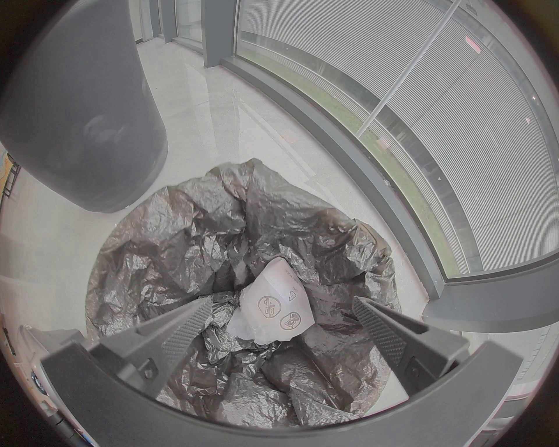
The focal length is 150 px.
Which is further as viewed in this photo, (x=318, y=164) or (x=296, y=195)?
(x=318, y=164)

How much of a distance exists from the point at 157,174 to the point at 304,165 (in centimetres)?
37.2

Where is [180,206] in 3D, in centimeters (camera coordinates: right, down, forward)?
(-5.8, -1.1, 8.0)

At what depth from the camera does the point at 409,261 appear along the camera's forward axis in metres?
0.360

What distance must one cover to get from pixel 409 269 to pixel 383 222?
0.170 m

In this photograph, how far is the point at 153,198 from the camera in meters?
0.074

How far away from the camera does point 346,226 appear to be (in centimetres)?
9.2

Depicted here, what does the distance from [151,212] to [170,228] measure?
15 millimetres

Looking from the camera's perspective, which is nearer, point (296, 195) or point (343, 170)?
point (296, 195)

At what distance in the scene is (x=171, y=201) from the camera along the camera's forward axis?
3.07 inches

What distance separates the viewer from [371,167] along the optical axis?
1.241 feet

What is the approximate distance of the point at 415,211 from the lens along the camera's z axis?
1.134ft

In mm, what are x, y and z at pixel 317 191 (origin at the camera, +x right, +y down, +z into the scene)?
(97, -82, 362)

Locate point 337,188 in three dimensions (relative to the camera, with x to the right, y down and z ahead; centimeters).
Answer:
(15.4, -9.6, 37.7)

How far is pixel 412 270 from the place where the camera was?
0.355m

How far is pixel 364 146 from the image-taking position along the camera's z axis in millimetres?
386

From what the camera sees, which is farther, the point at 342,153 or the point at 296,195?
the point at 342,153

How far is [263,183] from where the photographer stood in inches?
3.62

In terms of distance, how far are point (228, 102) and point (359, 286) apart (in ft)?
2.017

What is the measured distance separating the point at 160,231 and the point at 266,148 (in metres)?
0.365

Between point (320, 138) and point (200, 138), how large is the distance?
1.141 feet
